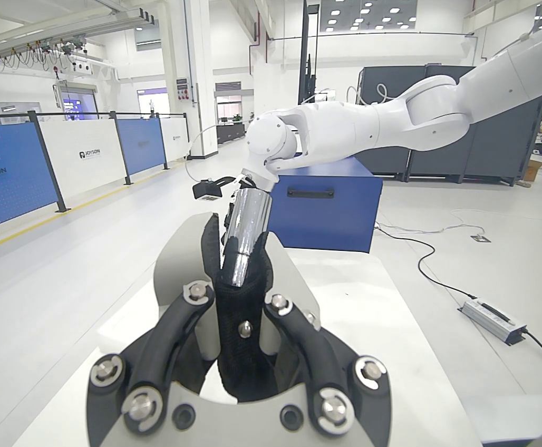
Please tell me the depth of the spot at 127,96 as seen from the camera. Answer in m. Answer in a sentence. The depth is 6.43m.
The spot at 0,232 closer than the spot at 102,258? (Y/N) N.
how far away is the spot at 477,378 from the camera in this shot
Answer in m. Tell me briefly. Close to 1.04m.
Is the spot at 112,153 nearer to the camera than the spot at 60,55, or the other way round? Answer in a sentence. That's the spot at 112,153.
How far do you reckon the spot at 60,55 is from the spot at 112,153? Answer in m. Tell me briefly. Straight line: 4.08m.
Along the viewing direction, how far away is the spot at 293,96? Answer in m. Answer in a sentence. The camera is 7.90m from the spot at 293,96.
